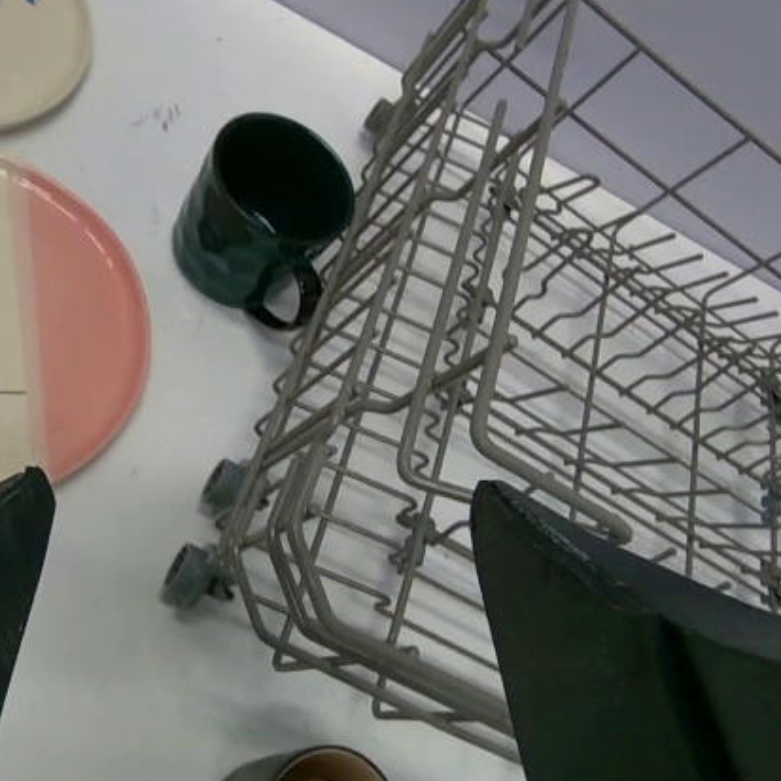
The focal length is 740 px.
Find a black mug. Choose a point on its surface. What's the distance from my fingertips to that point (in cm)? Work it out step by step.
Where the fingertips would meet: at (259, 491), depth: about 14.9 cm
Black mug: at (260, 239), depth: about 40.5 cm
Ahead = object depth - fingertip depth = 40.5 - 14.9 = 25.6 cm
Right of the fingertips: about -1.0 cm
Down from the fingertips: about -10.8 cm
Total distance = sqrt(ahead^2 + right^2 + down^2) = sqrt(25.6^2 + (-1.0)^2 + (-10.8)^2) = 27.8 cm
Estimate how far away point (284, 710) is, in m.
0.39
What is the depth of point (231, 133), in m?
0.42
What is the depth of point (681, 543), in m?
0.55
